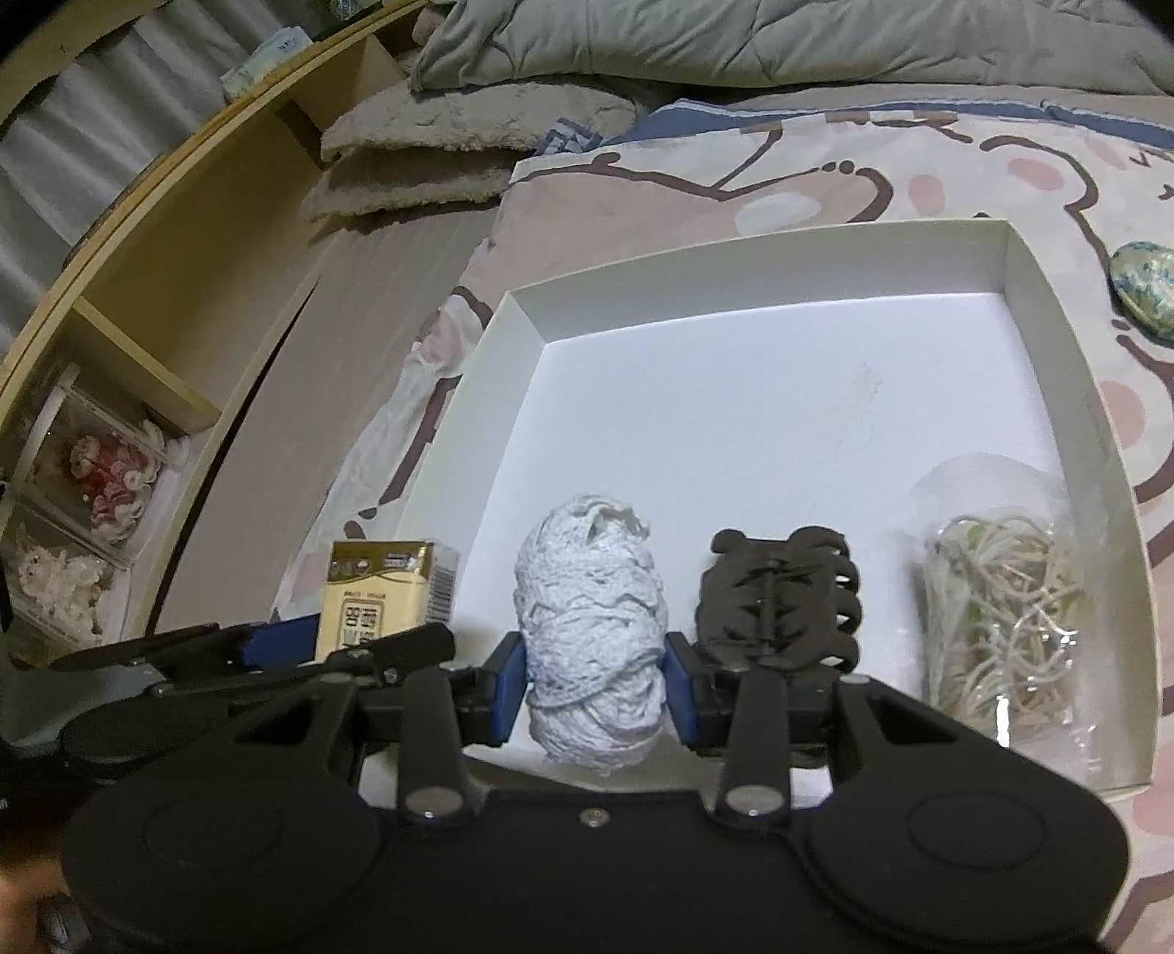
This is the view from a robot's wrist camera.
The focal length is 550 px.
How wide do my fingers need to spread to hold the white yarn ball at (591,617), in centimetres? 3.5 cm
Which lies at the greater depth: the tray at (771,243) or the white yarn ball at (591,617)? The tray
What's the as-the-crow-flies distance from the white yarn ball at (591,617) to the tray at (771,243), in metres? 0.237 m
